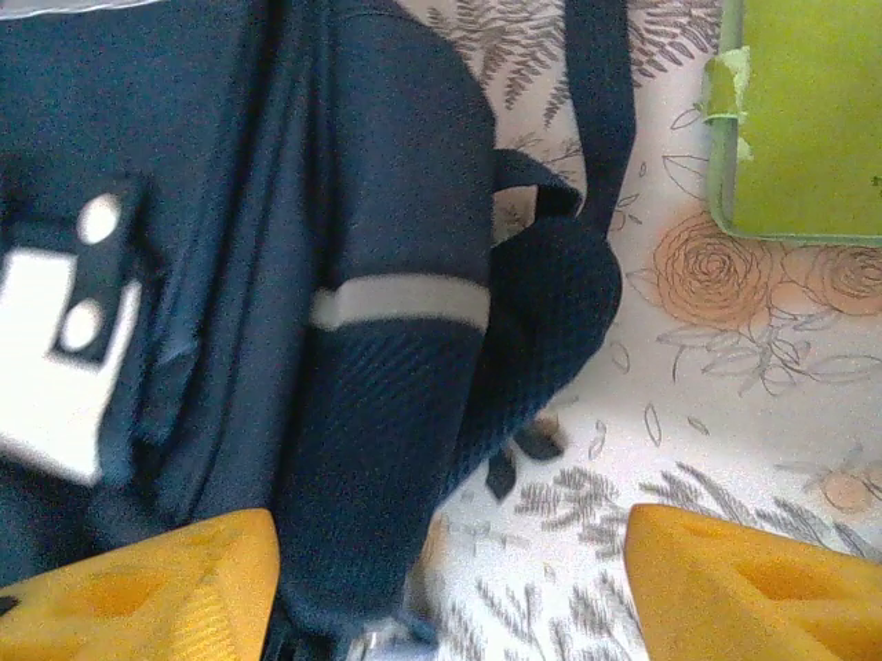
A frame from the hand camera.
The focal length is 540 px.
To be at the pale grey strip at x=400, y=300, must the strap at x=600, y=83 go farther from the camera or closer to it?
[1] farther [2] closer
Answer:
[2]
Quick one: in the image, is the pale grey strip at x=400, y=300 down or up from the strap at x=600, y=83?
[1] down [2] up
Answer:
[1]
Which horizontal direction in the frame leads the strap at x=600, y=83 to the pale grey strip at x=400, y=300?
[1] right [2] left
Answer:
[2]
